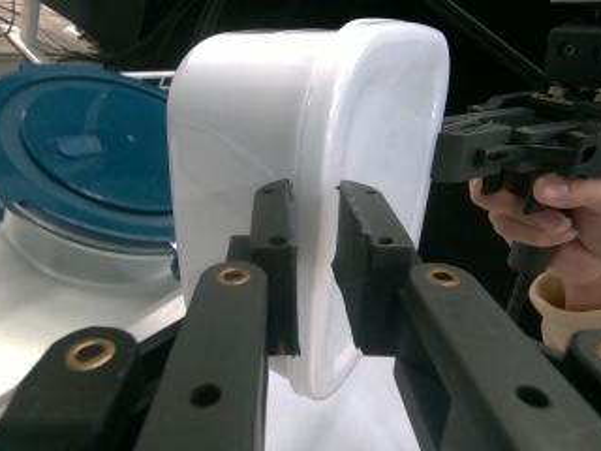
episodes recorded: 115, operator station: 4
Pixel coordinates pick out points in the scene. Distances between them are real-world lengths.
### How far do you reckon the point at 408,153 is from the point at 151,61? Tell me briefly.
Roughly 1754 mm in a straight line.

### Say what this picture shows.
A close-up of black gripper jaws around the rim of a white plastic container, with a blue-lidded container on the left and a person's hand on the right.

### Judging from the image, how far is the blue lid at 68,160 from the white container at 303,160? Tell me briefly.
Approximately 143 mm.

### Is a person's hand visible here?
Yes, there's a hand on the right side.

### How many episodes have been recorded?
115 episodes

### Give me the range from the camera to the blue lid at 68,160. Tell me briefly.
199 mm from the camera.

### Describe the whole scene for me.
A black gripper is at a white plastic container that is standing on its side, with one jaw on either side of its rim. To the left is a clear round container with a blue lid on a white surface. On the right, a hand is holding another black gripper-like device against a dark background.

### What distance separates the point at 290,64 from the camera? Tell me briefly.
124 mm from the camera.

